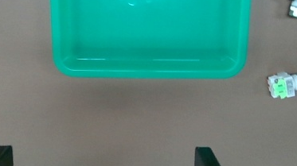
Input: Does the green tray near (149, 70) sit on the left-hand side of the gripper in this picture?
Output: nope
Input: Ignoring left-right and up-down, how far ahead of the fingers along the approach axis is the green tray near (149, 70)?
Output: approximately 14.8 inches
